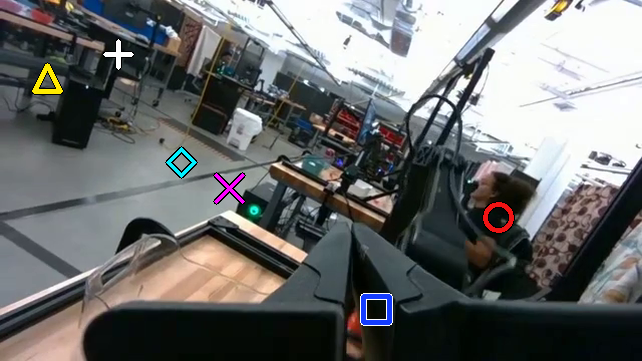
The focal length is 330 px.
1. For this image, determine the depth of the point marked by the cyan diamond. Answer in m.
3.66 m.
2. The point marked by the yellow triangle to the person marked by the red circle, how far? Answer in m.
approx 4.36 m
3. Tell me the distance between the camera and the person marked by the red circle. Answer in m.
Somewhere near 1.89 m.
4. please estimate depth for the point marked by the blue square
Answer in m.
Depth: 0.07 m.
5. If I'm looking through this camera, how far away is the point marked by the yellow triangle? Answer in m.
It's roughly 3.35 m from the lens.
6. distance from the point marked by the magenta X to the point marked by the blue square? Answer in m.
Estimated: 3.71 m.
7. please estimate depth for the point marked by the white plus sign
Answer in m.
3.60 m.
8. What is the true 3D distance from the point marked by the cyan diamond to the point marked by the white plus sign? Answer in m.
Best guess: 1.39 m.
